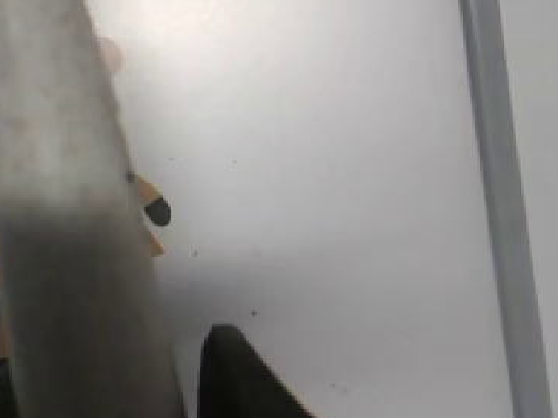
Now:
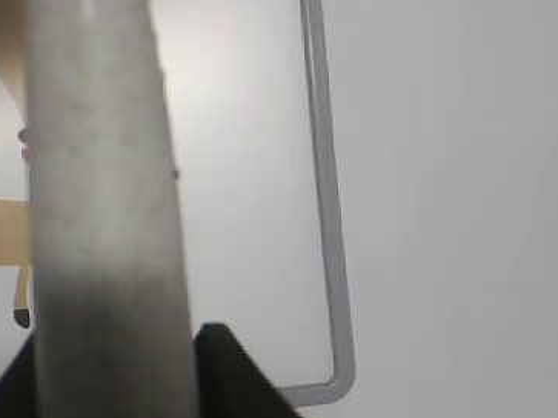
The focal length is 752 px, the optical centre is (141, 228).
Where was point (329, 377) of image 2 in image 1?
out of view
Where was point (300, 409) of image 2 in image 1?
out of view
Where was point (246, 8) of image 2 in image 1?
out of view
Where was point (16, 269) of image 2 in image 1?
out of view
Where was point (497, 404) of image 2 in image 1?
out of view
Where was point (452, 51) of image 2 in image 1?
out of view
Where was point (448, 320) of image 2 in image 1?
out of view
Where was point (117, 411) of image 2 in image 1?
moved
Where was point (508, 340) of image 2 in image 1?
out of view
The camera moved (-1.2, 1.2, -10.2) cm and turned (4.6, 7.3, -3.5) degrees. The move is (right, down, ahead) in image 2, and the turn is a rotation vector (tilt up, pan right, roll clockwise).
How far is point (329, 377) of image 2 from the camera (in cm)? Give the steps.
Match in image 1: out of view, so can't triangulate
Estimated depth ≈ 27.5 cm
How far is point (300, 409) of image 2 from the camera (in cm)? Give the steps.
Match in image 1: out of view, so can't triangulate
Estimated depth ≈ 27.8 cm
